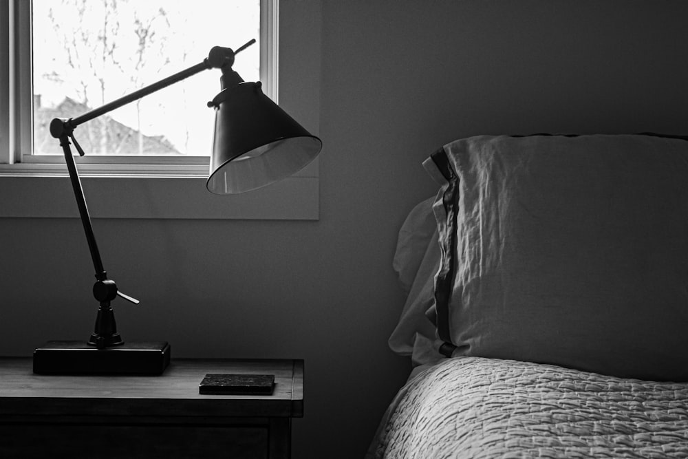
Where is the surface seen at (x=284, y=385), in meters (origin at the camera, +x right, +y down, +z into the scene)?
(-0.12, 0.30, 1.18)

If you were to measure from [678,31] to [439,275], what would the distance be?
0.96 meters

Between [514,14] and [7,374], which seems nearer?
[7,374]

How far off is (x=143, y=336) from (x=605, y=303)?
110 cm

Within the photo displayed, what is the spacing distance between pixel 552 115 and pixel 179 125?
3.24 feet

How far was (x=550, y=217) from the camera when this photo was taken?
1134 mm

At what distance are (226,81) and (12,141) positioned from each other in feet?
2.77

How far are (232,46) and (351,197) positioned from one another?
53cm

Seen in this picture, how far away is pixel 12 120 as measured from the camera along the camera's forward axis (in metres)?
1.59

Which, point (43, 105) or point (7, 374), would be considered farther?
point (43, 105)

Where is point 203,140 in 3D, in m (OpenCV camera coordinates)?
(-0.38, -0.24, 1.64)

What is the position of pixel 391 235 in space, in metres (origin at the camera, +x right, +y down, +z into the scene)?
(0.12, 0.01, 1.55)

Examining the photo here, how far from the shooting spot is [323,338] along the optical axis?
1555 mm

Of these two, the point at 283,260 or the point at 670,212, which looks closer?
the point at 670,212

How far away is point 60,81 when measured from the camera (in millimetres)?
1637

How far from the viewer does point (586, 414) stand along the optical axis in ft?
2.66

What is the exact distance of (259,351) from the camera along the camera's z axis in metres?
1.55

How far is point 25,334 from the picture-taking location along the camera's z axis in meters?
1.55

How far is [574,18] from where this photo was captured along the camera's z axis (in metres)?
1.55

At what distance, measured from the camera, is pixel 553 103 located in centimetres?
156

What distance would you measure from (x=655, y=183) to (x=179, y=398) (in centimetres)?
97
